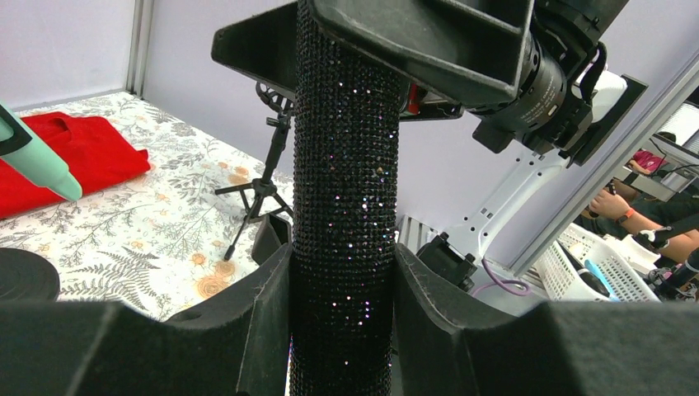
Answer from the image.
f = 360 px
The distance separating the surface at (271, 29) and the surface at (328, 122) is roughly 8 cm.
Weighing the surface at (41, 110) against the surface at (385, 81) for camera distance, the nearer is the surface at (385, 81).
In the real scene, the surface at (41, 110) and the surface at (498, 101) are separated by 79 cm, point to point.
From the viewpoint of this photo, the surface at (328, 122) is 11 cm away.
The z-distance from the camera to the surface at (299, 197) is 12 cm.
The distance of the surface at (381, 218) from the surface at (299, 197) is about 3 cm.
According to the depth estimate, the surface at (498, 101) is 13 cm from the camera.
